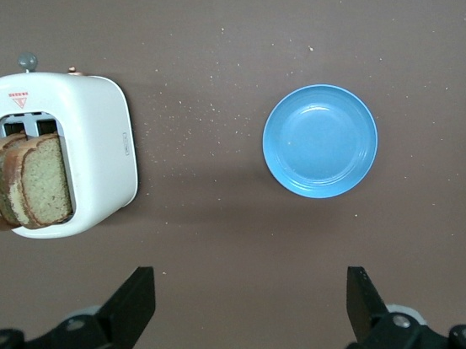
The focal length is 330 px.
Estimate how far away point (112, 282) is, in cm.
62.5
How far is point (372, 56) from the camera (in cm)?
56.5
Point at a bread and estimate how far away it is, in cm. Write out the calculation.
Location: (36, 186)
Endpoints: (27, 141), (43, 226)
Apparent span = sqrt((43 - 27)^2 + (226 - 141)^2) = 86 px
Actual span: about 10.3 cm
Distance = focal length * actual span / apparent span = 330 * 10.3 / 86 = 39.5 cm
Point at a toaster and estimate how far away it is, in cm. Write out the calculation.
Location: (83, 108)
Endpoints: (58, 73), (79, 231)
Apparent span = sqrt((79 - 58)^2 + (231 - 73)^2) = 159 px
Actual span: about 21.2 cm
Distance = focal length * actual span / apparent span = 330 * 21.2 / 159 = 44.0 cm
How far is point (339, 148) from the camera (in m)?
0.579
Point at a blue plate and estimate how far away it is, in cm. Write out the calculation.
Location: (318, 138)
Endpoints: (263, 141), (377, 141)
Apparent span = 377 - 263 = 114 px
Actual span: about 19.7 cm
Distance = focal length * actual span / apparent span = 330 * 19.7 / 114 = 57.0 cm
